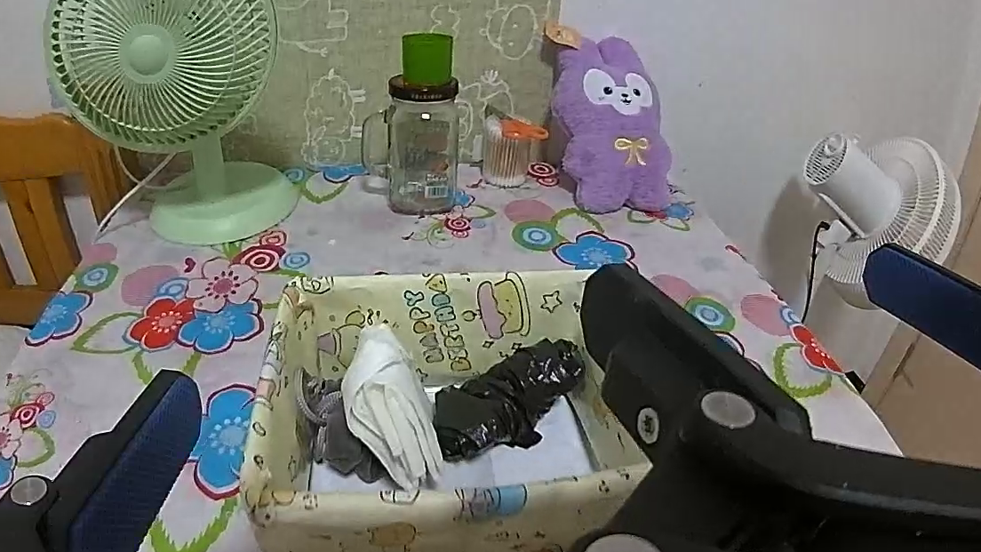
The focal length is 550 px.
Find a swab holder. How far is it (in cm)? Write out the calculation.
Pixel: (506, 150)
Edges: (483, 146), (537, 159)
Span in the image = √((537 - 483)² + (159 - 146)²) = 56 px
True span ≈ 6.8 cm
Depth = focal length × true span / span in the image = 550 × 6.8 / 56 = 66.8 cm
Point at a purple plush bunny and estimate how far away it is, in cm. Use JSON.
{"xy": [615, 122], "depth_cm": 58.4}
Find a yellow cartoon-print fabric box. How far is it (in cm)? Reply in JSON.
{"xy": [418, 522], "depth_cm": 19.1}
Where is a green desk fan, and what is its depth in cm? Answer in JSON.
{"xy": [171, 70], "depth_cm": 40.1}
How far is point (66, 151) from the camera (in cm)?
60.7
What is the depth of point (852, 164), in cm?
59.2
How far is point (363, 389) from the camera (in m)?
0.245
